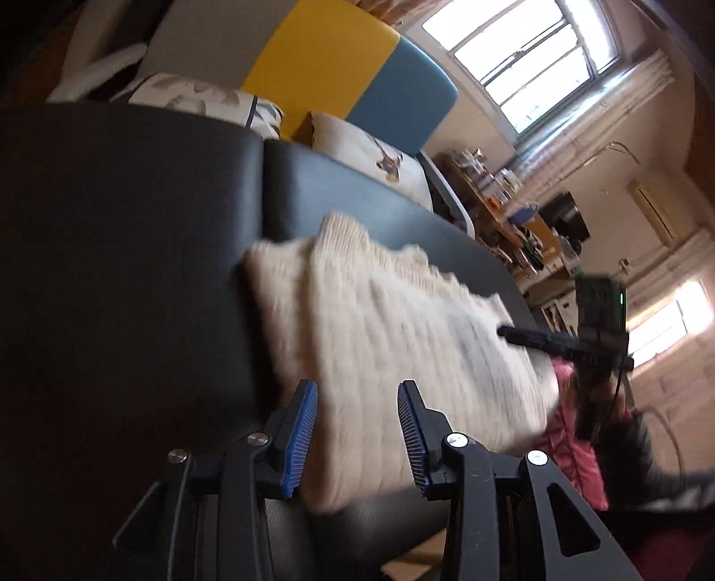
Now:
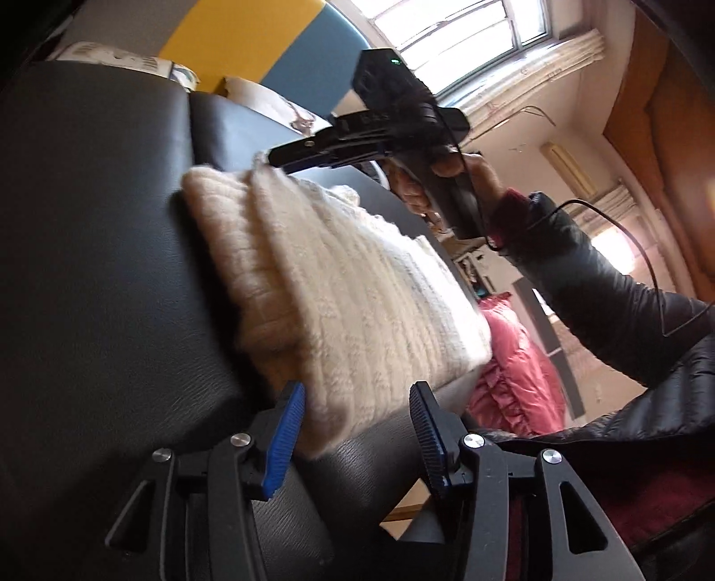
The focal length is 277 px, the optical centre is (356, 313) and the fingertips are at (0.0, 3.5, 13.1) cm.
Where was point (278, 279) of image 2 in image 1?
[313, 370]
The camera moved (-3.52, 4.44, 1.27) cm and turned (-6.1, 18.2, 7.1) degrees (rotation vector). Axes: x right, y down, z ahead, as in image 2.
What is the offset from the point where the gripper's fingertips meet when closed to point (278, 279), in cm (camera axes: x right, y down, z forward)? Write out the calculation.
Same point in image 1: (313, 370)
Lens distortion: small
Corrected for the turn = (313, 370) rotated by (6.1, -18.2, -7.1) degrees = (223, 355)
Disparity in y = 355 − 279 = 76 px
Pixels from centre = 355 − 313 = 42 px
Depth = (focal length × move down − pixels from centre × move ahead) / disparity = (277 × 4.44 − 42 × 1.27) / 76 = (1229.88 − 53.34) / 76 = 1176.54 / 76 = 15.5 cm
Right of the camera ≈ -4.5 cm
Down from the camera ≈ -2.0 cm
Offset = (right, down, depth) − fingertips = (-4.5, -2.0, 15.5) − (0.0, 3.5, 13.1) = (-4.5, -5.5, 2.4) cm
Would closing now pinch that exact spot? no
